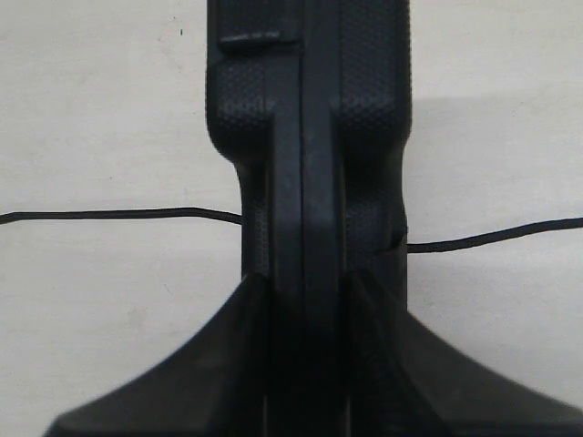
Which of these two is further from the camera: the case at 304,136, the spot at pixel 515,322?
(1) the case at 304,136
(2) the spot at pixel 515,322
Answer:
2
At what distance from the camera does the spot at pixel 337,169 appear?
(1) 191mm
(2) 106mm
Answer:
2
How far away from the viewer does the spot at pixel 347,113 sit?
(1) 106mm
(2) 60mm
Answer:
1
